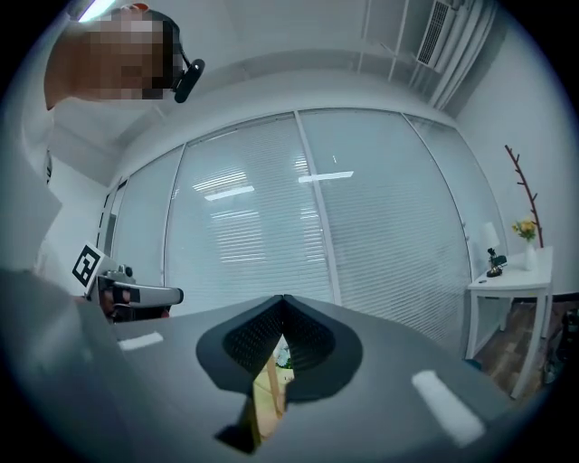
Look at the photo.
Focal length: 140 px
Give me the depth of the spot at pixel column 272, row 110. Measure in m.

0.979 m

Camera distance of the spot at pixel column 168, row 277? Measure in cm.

73.3 cm

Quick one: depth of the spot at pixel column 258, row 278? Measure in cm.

69.3 cm

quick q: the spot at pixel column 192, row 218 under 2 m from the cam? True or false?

true

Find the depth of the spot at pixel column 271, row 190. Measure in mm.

808 mm

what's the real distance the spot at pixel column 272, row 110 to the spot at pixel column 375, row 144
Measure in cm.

90.7 cm

